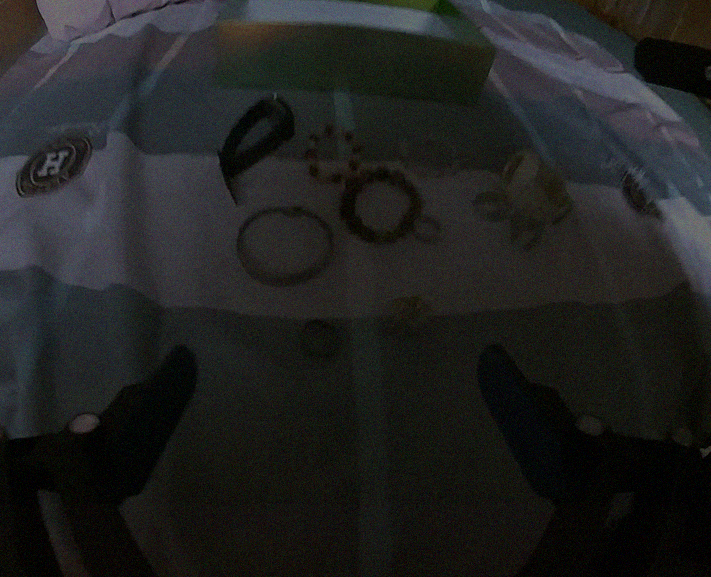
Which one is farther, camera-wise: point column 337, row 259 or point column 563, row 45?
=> point column 563, row 45
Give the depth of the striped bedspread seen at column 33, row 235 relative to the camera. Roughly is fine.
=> ~193 mm
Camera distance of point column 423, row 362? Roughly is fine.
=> ~203 mm
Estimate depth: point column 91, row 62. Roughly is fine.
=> ~321 mm
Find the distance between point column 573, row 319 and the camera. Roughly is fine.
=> ~231 mm
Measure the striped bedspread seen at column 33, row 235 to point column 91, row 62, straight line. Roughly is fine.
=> ~302 mm
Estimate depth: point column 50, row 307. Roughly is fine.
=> ~172 mm
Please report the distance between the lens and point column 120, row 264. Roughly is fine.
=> ~196 mm
